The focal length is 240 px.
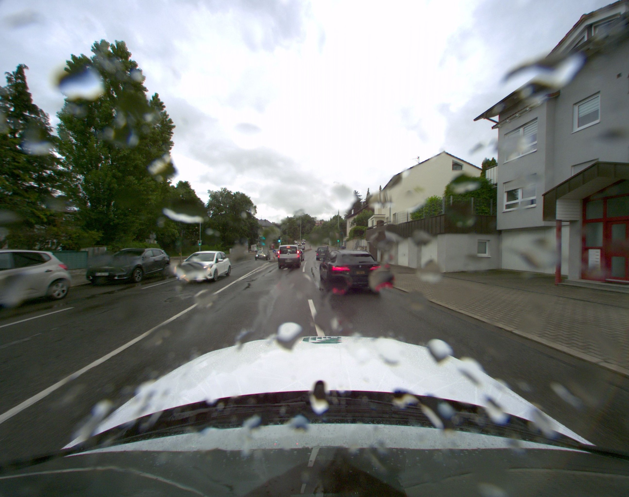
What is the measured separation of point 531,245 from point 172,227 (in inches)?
1118

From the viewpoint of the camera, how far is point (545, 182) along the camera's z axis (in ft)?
37.8

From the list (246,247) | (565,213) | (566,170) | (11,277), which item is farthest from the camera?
(246,247)

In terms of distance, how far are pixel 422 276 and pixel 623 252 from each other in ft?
21.4

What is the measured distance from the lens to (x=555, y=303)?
5.95 m

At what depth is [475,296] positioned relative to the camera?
699 cm

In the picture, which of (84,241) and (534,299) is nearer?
(534,299)

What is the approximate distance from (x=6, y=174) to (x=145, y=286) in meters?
8.69

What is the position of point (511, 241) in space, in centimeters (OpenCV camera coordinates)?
(1130, -33, 1380)

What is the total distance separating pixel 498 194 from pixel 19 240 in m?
24.4

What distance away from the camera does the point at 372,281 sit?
751 cm

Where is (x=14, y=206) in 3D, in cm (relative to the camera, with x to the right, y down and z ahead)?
(-1304, -171, 1008)

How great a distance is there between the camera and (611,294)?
6.91 meters

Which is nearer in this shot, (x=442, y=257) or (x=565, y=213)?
(x=565, y=213)

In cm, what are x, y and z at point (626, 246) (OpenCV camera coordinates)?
(983, -2, 751)

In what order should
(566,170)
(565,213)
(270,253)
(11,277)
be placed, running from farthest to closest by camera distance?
(270,253), (566,170), (565,213), (11,277)

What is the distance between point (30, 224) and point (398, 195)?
2778 centimetres

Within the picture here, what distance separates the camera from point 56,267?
7.47 metres

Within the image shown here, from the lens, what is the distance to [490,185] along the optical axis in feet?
48.8

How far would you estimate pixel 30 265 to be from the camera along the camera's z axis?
6689 millimetres

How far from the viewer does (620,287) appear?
7118 mm

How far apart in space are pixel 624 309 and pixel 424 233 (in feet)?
34.6

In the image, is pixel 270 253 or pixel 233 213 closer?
pixel 270 253
